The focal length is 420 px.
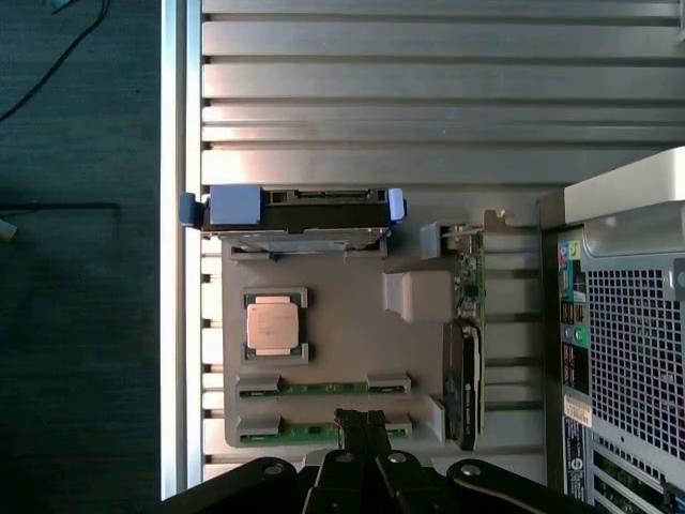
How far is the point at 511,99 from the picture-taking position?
391 mm

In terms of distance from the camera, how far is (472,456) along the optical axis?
1.238 ft

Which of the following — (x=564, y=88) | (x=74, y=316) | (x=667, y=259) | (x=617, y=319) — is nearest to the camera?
(x=667, y=259)

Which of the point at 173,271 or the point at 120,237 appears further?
the point at 120,237

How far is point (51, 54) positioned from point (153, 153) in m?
0.43

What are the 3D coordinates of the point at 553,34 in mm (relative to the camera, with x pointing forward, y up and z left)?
(395, 215, -201)

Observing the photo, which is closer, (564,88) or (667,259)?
(667,259)

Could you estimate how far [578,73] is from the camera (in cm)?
39.4

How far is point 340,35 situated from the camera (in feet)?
1.28

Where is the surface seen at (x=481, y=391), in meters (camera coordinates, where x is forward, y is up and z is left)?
(0.299, -0.092, -0.099)

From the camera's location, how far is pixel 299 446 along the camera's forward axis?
36.7cm

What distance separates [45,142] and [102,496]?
101.3cm

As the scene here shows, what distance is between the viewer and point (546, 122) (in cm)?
39.2

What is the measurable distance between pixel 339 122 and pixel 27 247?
120.2 centimetres

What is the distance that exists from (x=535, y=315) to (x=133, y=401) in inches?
44.95

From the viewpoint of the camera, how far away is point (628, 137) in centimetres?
39.4

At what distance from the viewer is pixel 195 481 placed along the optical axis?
1.208 feet

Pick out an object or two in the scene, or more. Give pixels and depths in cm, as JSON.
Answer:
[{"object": "upright card", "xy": [465, 352], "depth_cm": 29.9}, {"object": "CPU chip", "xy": [275, 326], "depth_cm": 35.4}, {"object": "grey tray", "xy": [344, 321], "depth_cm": 36.9}, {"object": "hard drive", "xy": [293, 208], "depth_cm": 22.5}, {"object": "slatted table", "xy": [429, 87], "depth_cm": 38.9}, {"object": "ram stick", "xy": [289, 432], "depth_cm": 35.2}]
